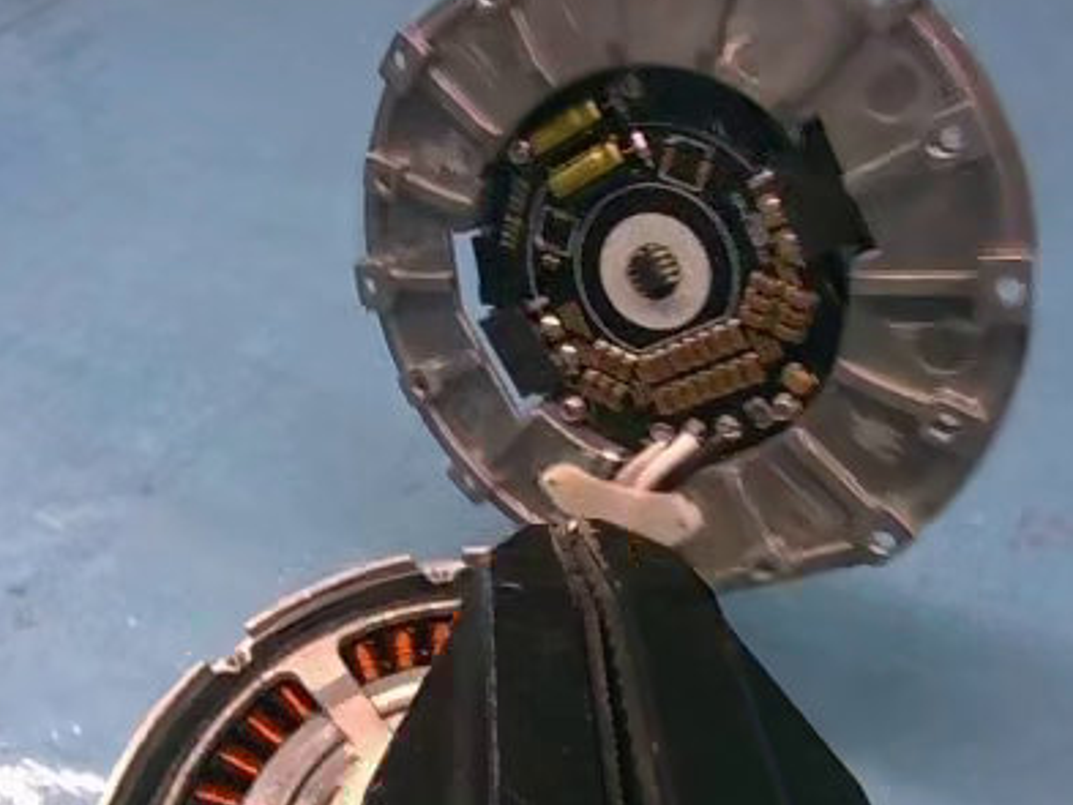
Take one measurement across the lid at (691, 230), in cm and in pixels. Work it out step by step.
Real size ~ 9.0 cm
Endpoints: (367, 178), (1031, 285)
Size in pixels = sqrt((1031 - 367)**2 + (285 - 178)**2) = 673 px
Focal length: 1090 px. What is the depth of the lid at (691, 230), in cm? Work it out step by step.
Depth = focal length * real size / size in pixels = 1090 * 9.0 / 673 = 14.6 cm
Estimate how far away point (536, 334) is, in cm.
16.2
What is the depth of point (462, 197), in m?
0.157
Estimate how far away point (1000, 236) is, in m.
0.120
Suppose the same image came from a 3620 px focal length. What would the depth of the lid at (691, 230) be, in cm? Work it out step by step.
Depth = focal length * real size / size in pixels = 3620 * 9.0 / 673 = 48.4 cm
